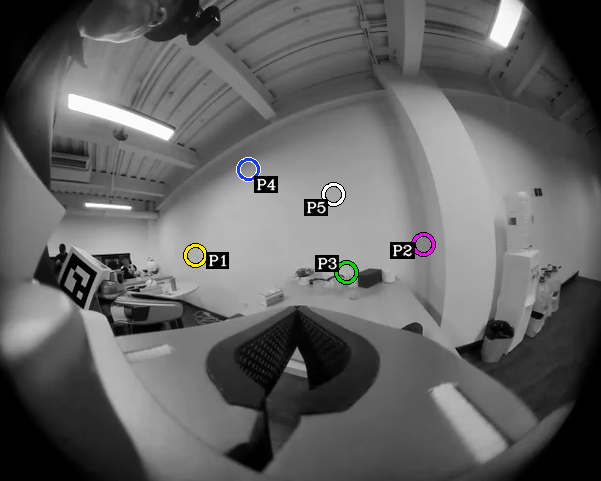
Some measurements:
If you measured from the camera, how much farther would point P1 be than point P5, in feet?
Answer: about 2.7 feet
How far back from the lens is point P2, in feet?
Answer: about 3.2 feet
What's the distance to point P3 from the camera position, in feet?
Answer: about 4.1 feet
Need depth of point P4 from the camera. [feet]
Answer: about 5.4 feet
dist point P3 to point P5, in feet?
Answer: about 2.4 feet
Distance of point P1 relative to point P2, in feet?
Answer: about 10.1 feet
